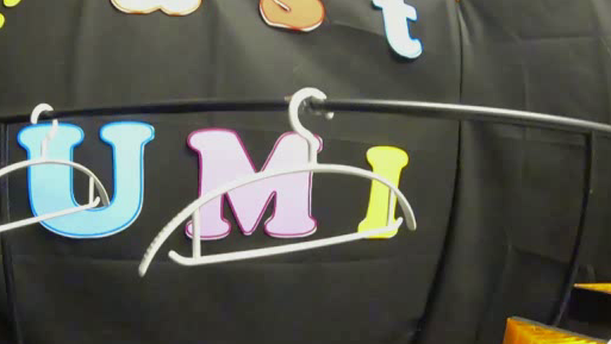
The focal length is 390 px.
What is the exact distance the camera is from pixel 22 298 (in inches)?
27.77

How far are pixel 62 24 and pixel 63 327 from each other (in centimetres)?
90.4

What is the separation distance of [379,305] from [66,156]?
3.488 ft

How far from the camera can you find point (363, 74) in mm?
1105

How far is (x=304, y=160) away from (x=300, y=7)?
0.50m

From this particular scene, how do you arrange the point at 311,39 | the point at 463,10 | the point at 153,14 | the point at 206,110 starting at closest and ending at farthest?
the point at 206,110
the point at 153,14
the point at 311,39
the point at 463,10

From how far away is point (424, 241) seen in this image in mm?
1229

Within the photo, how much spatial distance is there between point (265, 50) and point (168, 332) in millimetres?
900

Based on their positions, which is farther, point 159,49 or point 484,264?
point 484,264

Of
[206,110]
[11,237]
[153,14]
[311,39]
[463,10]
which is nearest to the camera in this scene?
[206,110]

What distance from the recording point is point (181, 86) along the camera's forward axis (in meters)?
0.89

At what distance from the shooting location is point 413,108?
418 mm

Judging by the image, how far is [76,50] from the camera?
759mm

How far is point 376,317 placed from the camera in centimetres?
118.6

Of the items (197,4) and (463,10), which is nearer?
(197,4)

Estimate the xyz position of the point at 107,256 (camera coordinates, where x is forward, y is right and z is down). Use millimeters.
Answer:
(807, -470, 234)

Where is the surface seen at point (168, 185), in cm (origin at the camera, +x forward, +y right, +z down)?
(87.1, -32.7, 3.4)

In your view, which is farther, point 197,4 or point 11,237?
point 197,4

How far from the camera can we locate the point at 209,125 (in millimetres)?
911

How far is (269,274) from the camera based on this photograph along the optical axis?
99.5 centimetres

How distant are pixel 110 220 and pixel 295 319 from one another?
62.2 centimetres

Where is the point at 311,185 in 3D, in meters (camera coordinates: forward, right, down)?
(1.052, 0.017, 0.040)

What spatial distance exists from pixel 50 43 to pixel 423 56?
1.11 metres
